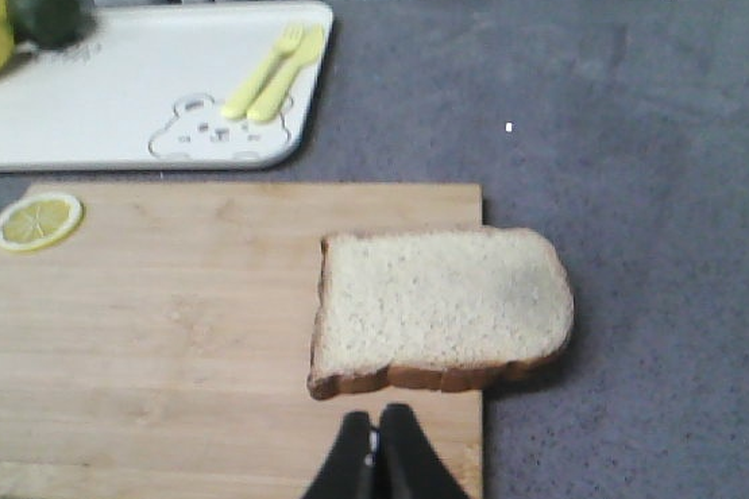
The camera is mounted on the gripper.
<question>Are you pointing at the bread closely enough that the miss is under 38 millimetres? (yes/no)</question>
<answer>No</answer>
<question>From where this photo was taken, how far away is the bread?</question>
<answer>Approx. 352 millimetres</answer>
<question>hmm, the cutting board at x=126, y=367... left of my hand or right?</question>
<answer>Left</answer>
